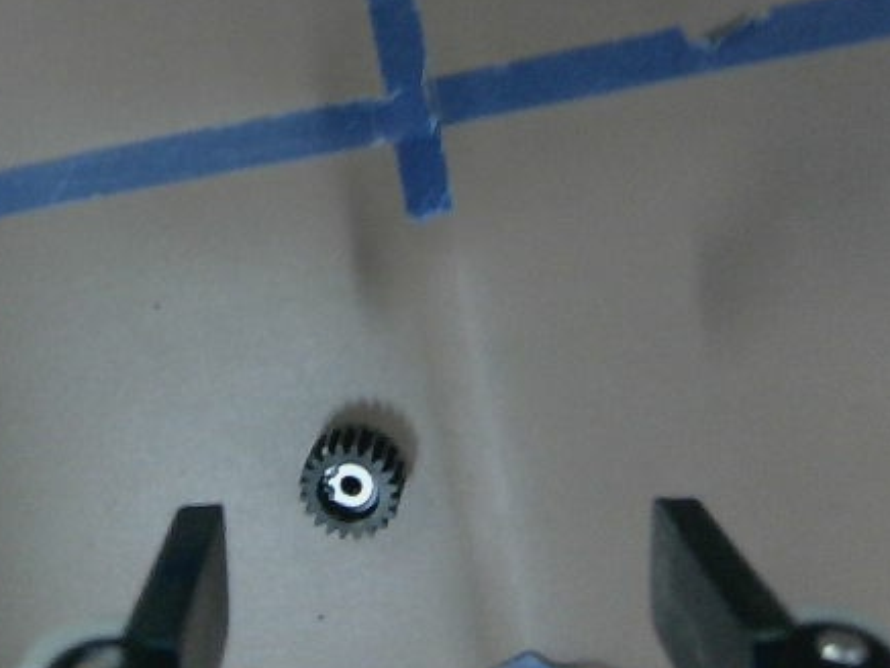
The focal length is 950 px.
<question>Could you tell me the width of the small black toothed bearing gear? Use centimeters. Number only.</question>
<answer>2.1</answer>
